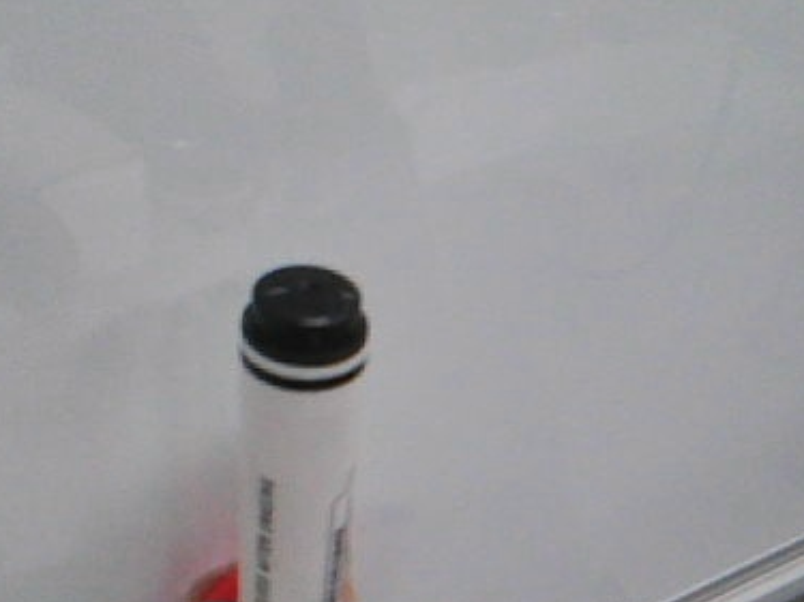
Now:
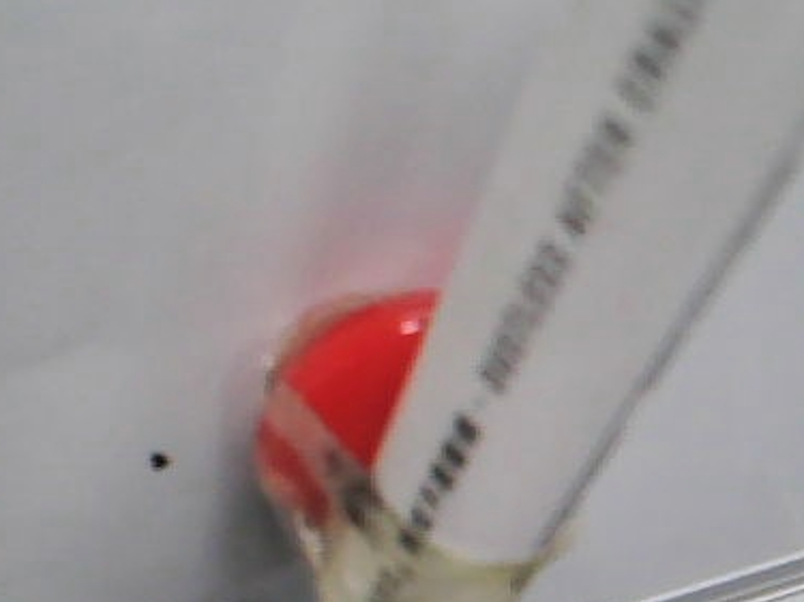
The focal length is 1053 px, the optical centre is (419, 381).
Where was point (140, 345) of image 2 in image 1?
[119, 593]
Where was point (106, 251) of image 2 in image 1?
[103, 552]
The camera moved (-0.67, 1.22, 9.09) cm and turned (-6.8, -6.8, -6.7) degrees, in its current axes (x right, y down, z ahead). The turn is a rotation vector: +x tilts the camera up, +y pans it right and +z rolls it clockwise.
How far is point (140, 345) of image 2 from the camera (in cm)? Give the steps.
Same point in image 1: (119, 593)
Lens distortion: small
With the camera's turn undone = (119, 593) rotated by (6.8, 6.8, 6.7) degrees = (239, 434)
Disparity in x = 239 − 140 = 99 px
Pixels from centre = 239 − 419 = -180 px
Depth = (focal length × move right − pixels from centre × move ahead) / disparity = (1053 × (-0.67) − (-180) × 9.09) / 99 = (-705.51 − (-1636.2)) / 99 = 930.69 / 99 = 9.4 cm
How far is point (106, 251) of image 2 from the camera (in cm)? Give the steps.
Same point in image 1: (103, 552)
Lens distortion: small
With the camera's turn undone = (103, 552) rotated by (6.8, 6.8, 6.7) degrees = (228, 393)
Disparity in y = 393 − 251 = 142 px
Pixels from centre = 393 − 381 = 12 px
Depth = (focal length × move down − pixels from centre × move ahead) / disparity = (1053 × 1.22 − 12 × 9.09) / 142 = (1284.66 − 109.08) / 142 = 1175.58 / 142 = 8.3 cm
